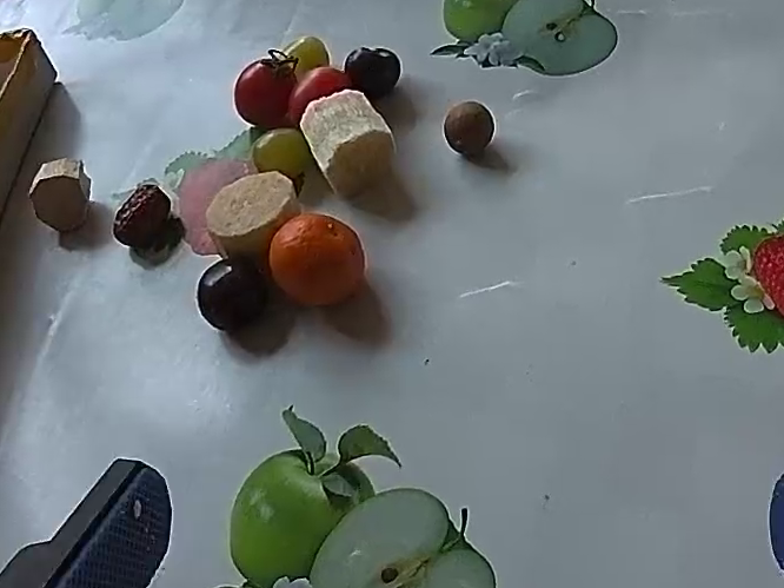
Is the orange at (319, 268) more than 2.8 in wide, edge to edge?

No.

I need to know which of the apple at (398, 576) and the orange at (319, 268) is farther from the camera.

The orange.

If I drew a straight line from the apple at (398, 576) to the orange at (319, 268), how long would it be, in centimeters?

Roughly 11.2 cm.

